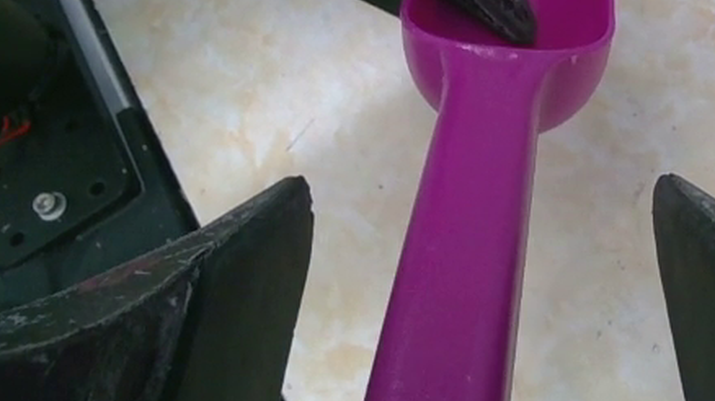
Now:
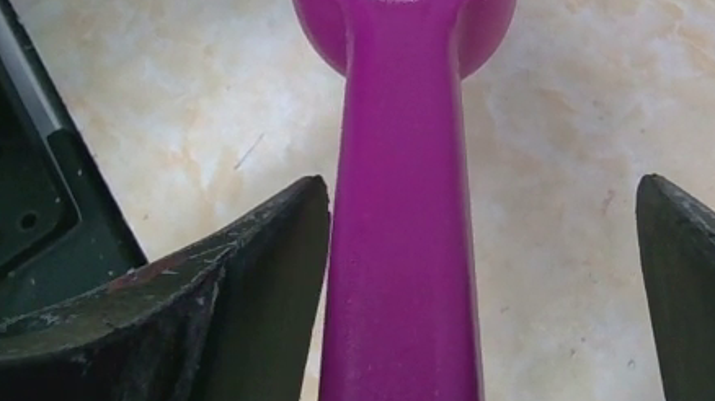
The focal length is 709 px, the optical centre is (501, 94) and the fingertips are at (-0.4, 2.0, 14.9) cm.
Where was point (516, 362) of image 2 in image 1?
[545, 341]
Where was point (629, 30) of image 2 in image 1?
[664, 33]
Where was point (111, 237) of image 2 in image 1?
[171, 208]
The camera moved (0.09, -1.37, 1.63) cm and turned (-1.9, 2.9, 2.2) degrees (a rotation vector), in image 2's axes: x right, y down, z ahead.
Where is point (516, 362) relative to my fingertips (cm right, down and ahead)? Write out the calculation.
Same point in image 1: (545, 341)
Lens distortion: small
Without the rotation = (545, 341) rotated by (1.9, -2.9, -2.2) degrees = (518, 313)
Shift in y = 313 - 362 = -49 px
Pixels from centre = 313 - 94 = 219 px
Depth = (focal length * move down - pixels from centre * move ahead) / shift = (709 * (-1.37) - 219 * 1.63) / (-49) = (-971.33 - 356.97) / (-49) = -1328.3 / (-49) = 27.1 cm
Right of the camera = (x - centre x) * depth / focal length = (516 - 501) * 27.1 / 709 = 0.6 cm
Down from the camera = (y - centre y) * depth / focal length = (362 - 94) * 27.1 / 709 = 10.2 cm
From the fingertips = (right, down, depth) - fingertips = (0.6, 10.2, 27.1) - (-0.4, 2.0, 14.9) = (1.0, 8.2, 12.2) cm
Between the fingers? no
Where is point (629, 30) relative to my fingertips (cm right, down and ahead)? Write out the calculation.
Same point in image 1: (664, 33)
Lens distortion: small
Without the rotation = (664, 33) rotated by (1.9, -2.9, -2.2) degrees = (624, 4)
Shift in y = 4 - 30 = -26 px
Pixels from centre = 4 - 94 = -90 px
Depth = (focal length * move down - pixels from centre * move ahead) / shift = (709 * (-1.37) - (-90) * 1.63) / (-26) = (-971.33 - (-146.7)) / (-26) = -824.63 / (-26) = 31.7 cm
Right of the camera = (x - centre x) * depth / focal length = (629 - 501) * 31.7 / 709 = 5.7 cm
Down from the camera = (y - centre y) * depth / focal length = (30 - 94) * 31.7 / 709 = -2.9 cm
From the fingertips = (right, down, depth) - fingertips = (5.7, -2.9, 31.7) - (-0.4, 2.0, 14.9) = (6.1, -4.9, 16.8) cm
Between the fingers? no
